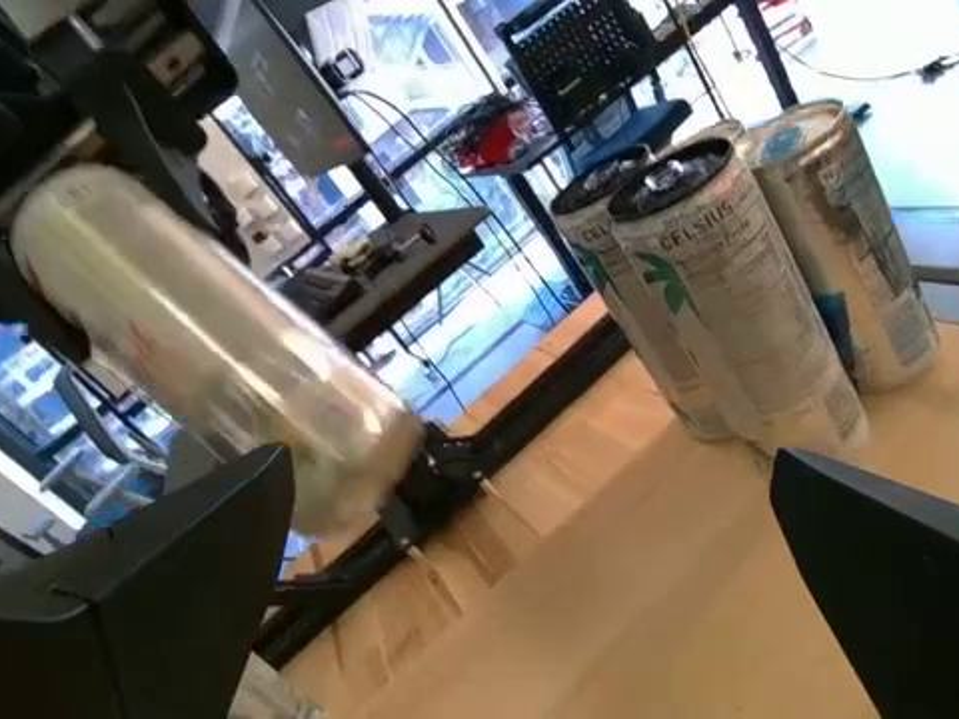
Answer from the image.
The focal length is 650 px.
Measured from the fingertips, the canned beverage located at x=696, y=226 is 15.6 centimeters away.
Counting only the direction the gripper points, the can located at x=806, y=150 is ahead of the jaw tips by 16.9 centimeters.
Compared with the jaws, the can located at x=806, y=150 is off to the right.
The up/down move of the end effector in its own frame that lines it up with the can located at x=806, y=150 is 4.4 centimeters up.
